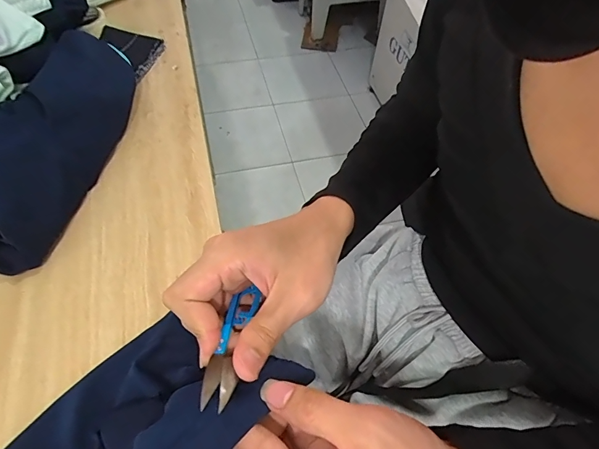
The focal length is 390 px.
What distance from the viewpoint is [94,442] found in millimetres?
386

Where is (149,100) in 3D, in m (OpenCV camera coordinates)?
(-0.273, -0.227, 0.703)

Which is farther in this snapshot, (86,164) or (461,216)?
(86,164)

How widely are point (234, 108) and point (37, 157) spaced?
4.646ft

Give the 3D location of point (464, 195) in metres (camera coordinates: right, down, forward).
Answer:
(0.140, -0.024, 0.327)

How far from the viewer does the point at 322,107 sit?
6.459ft

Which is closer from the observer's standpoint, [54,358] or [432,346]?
[432,346]

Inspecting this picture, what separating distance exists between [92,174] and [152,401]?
39.9 cm

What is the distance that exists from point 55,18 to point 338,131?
1.317m

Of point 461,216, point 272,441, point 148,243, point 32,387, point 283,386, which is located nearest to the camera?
point 272,441

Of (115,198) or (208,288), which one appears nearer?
(208,288)

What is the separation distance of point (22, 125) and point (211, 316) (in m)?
0.500

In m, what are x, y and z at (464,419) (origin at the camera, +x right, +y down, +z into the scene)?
(0.153, 0.182, 0.358)

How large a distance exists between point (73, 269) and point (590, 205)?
55.3 centimetres

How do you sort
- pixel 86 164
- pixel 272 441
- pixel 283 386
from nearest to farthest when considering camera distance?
pixel 272 441 → pixel 283 386 → pixel 86 164

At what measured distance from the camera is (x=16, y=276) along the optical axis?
497 millimetres

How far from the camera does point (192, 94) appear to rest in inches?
28.27

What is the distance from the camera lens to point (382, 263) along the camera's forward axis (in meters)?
0.486

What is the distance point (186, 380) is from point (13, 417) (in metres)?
0.189

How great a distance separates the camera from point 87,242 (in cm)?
53.5

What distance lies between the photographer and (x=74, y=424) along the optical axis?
0.402 m

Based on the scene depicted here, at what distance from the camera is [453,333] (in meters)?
0.385

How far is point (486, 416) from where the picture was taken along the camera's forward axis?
1.158 ft
